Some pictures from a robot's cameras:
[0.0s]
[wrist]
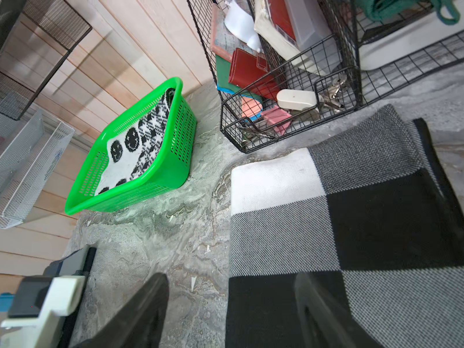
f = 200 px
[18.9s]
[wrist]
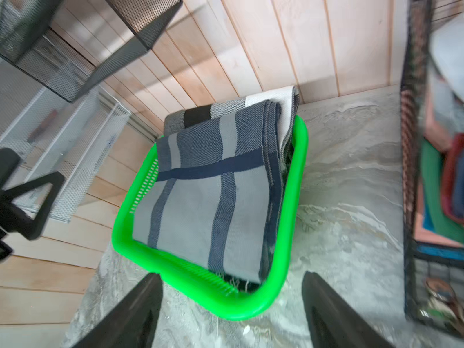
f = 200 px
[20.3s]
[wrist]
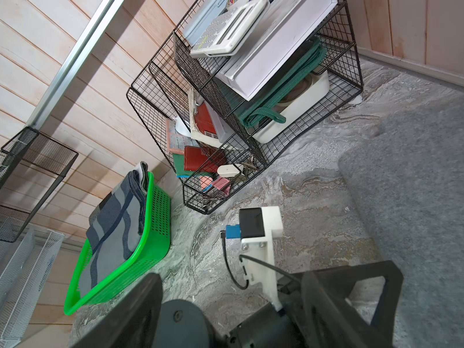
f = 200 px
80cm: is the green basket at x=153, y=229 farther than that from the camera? No
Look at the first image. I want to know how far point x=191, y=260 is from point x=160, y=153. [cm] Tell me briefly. The straight-line distance between point x=191, y=260 and point x=160, y=153 is 17.6cm.
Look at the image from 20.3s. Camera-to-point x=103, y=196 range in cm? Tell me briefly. The scene depth at point x=103, y=196 is 78.9cm.
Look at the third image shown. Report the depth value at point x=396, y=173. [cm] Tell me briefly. The camera is separated from point x=396, y=173 by 25.5cm.
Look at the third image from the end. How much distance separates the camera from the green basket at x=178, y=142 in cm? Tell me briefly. The green basket at x=178, y=142 is at a depth of 39.7cm.
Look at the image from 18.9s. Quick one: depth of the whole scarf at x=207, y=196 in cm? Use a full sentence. From where the picture was taken, the whole scarf at x=207, y=196 is about 30.6cm away.
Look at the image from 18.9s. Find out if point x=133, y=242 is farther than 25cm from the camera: Yes
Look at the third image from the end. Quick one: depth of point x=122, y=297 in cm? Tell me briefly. Point x=122, y=297 sits 38.6cm from the camera.
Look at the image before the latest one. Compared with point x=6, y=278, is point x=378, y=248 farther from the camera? No
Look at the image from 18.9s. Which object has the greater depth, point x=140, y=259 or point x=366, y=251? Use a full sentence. Of point x=140, y=259 and point x=366, y=251, the more distant from the viewpoint is point x=140, y=259.
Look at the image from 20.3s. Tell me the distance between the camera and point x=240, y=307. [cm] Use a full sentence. Relative to the camera, point x=240, y=307 sits at a depth of 32.4cm.
